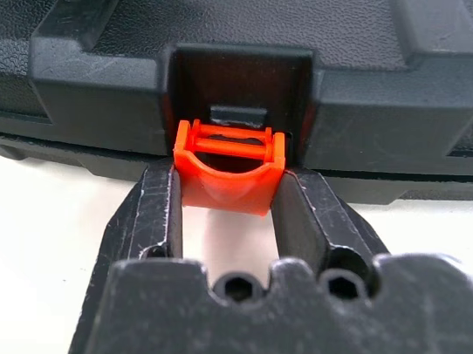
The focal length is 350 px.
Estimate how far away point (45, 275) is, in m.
0.126
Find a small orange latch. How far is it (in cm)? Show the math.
Pixel: (209, 187)
Opposite edges: (175, 160), (282, 173)
Size in the image = √((282 − 175)² + (173 − 160)²) = 108 px
Real size ≈ 2.7 cm
Distance = focal length × real size ÷ size in the image = 350 × 2.7 ÷ 108 = 8.8 cm
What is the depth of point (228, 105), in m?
0.097
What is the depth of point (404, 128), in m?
0.081
